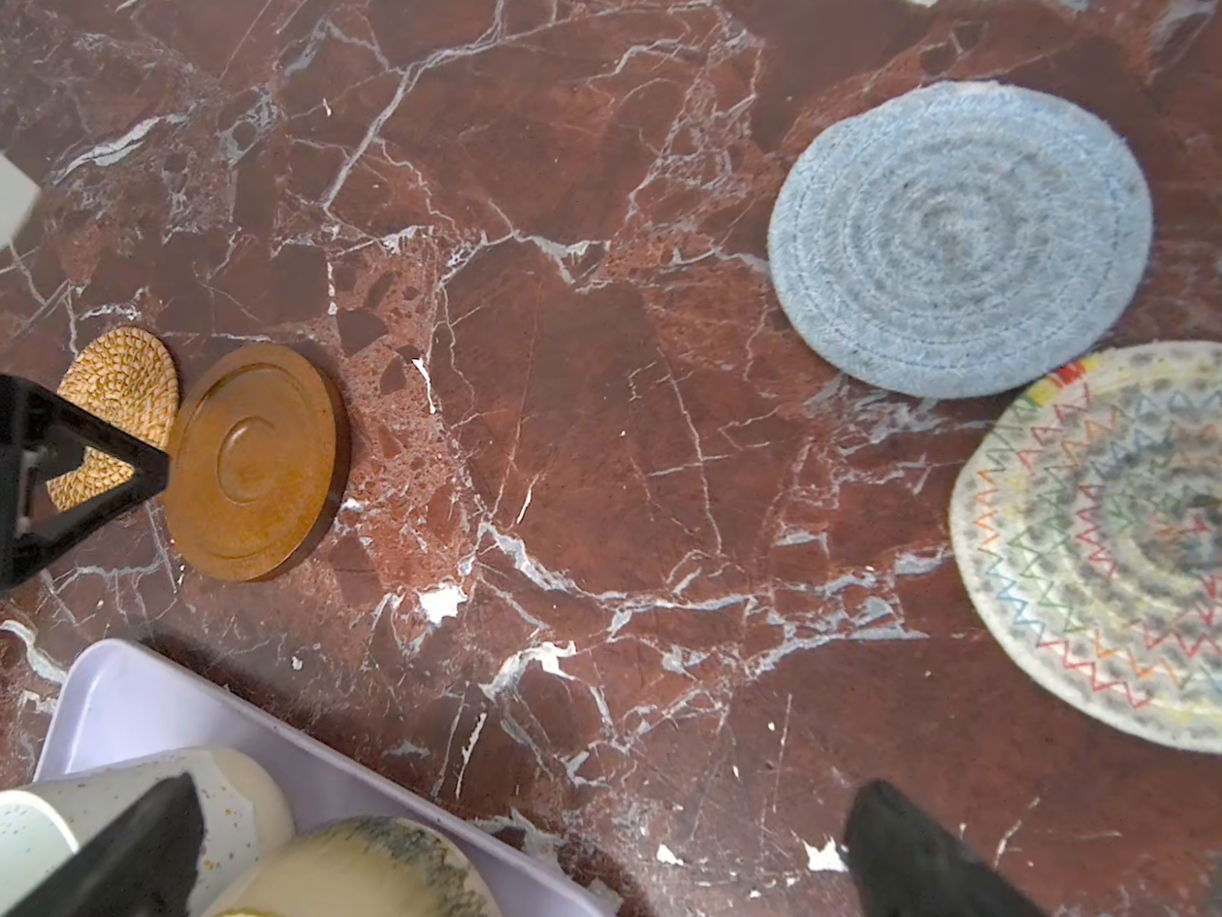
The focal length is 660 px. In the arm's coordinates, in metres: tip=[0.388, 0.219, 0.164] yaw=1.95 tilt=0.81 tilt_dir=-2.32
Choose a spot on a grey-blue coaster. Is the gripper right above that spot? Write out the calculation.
Grey-blue coaster: at (961, 218)
Spot straight below the gripper: (686, 693)
Offset right in the picture ≈ 0.102 m
Offset up in the picture ≈ 0.146 m
Picture right, in the arm's axes = (cos(yaw), sin(yaw)) = (cos(1.95), sin(1.95)) = (-0.370, 0.929)
Picture up, in the arm's axes = (-sin(yaw), cos(yaw)) = (-0.929, -0.370)
Move = offset right × picture right + offset up × picture up = 0.102 × (-0.370, 0.929) + 0.146 × (-0.929, -0.370) = (-0.173, 0.041) m
New position = tip + move = (0.388, 0.219) + (-0.173, 0.041) = (0.215, 0.260) m
Length of the move = √((-0.173)² + 0.041²) = 0.178 m
Lined up (within 0.02 m)? 0.178 ≥ 0.02, so no
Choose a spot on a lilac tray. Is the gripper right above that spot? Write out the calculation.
Lilac tray: at (141, 707)
Spot straight below the gripper: (686, 693)
Offset right in the picture ≈ -0.266 m
Offset up in the picture ≈ -0.016 m
Picture right, in the arm's axes = (cos(yaw), sin(yaw)) = (cos(1.95), sin(1.95)) = (-0.370, 0.929)
Picture up, in the arm's axes = (-sin(yaw), cos(yaw)) = (-0.929, -0.370)
Move = offset right × picture right + offset up × picture up = -0.266 × (-0.370, 0.929) + (-0.016) × (-0.929, -0.370) = (0.113, -0.241) m
New position = tip + move = (0.388, 0.219) + (0.113, -0.241) = (0.501, -0.022) m
Length of the move = √(0.113² + (-0.241)²) = 0.266 m
Lined up (within 0.02 m)? 0.266 ≥ 0.02, so no
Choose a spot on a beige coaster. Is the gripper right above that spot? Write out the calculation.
Beige coaster: at (121, 376)
Spot straight below the gripper: (686, 693)
Offset right in the picture ≈ -0.305 m
Offset up in the picture ≈ 0.151 m
Picture right, in the arm's axes = (cos(yaw), sin(yaw)) = (cos(1.95), sin(1.95)) = (-0.370, 0.929)
Picture up, in the arm's axes = (-sin(yaw), cos(yaw)) = (-0.929, -0.370)
Move = offset right × picture right + offset up × picture up = -0.305 × (-0.370, 0.929) + 0.151 × (-0.929, -0.370) = (-0.027, -0.339) m
New position = tip + move = (0.388, 0.219) + (-0.027, -0.339) = (0.361, -0.120) m
Length of the move = √((-0.027)² + (-0.339)²) = 0.340 m
Lined up (within 0.02 m)? 0.340 ≥ 0.02, so no
